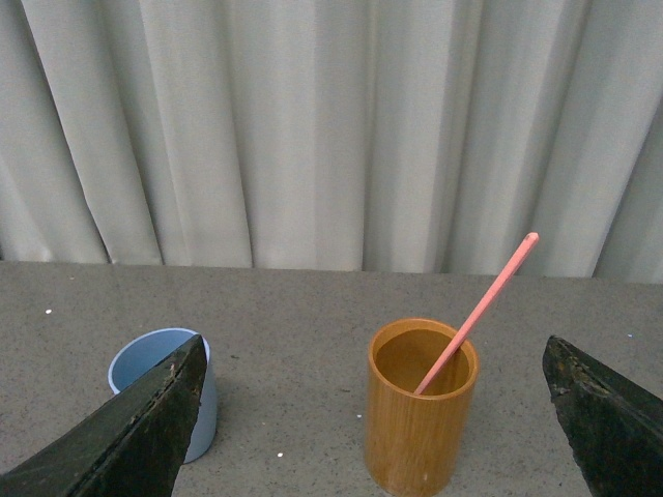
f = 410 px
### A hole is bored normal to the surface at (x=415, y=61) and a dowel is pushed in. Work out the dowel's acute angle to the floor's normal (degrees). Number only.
89

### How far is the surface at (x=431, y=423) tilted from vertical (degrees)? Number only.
0

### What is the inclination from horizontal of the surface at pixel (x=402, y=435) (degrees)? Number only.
89

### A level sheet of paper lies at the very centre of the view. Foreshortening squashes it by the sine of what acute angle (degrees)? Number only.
31

